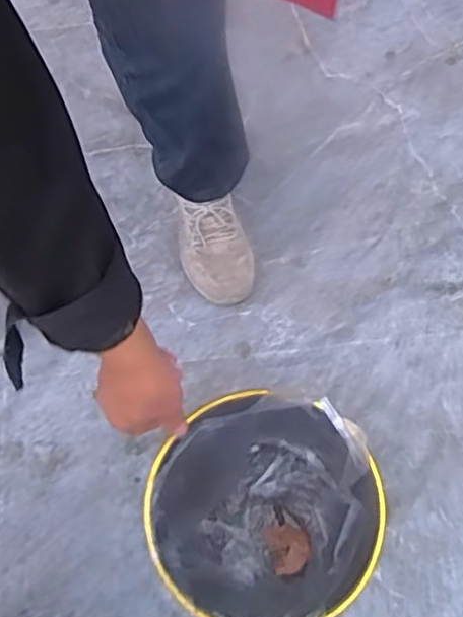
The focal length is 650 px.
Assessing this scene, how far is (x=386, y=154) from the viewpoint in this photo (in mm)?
997

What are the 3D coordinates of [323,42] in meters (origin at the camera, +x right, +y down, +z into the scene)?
(0.147, -0.426, 1.046)

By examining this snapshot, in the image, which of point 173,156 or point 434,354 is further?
point 434,354

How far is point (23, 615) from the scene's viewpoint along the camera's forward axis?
849 millimetres

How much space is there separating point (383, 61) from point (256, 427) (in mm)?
636

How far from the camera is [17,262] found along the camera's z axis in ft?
1.22

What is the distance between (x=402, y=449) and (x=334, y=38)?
65.1 cm

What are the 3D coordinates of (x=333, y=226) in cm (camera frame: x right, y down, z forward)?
(15.4, -12.3, 98.4)

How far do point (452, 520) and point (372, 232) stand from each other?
0.42 metres

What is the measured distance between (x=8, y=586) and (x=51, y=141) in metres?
0.70

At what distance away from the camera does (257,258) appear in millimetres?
966

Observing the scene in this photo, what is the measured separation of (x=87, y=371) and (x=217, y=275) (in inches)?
9.08

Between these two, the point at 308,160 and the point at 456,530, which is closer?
the point at 456,530

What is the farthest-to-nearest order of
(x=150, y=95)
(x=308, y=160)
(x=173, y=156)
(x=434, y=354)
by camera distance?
(x=308, y=160)
(x=434, y=354)
(x=173, y=156)
(x=150, y=95)

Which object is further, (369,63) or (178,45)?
(369,63)

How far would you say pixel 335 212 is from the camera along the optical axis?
990 mm

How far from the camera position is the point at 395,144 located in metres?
1.00

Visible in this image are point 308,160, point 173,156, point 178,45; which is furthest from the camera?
point 308,160

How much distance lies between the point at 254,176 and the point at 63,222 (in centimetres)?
64.6

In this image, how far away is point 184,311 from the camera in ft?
3.15

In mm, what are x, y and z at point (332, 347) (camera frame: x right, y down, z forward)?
(144, 56, 927)

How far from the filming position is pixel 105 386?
561mm

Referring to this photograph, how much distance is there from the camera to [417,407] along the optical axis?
0.89 meters
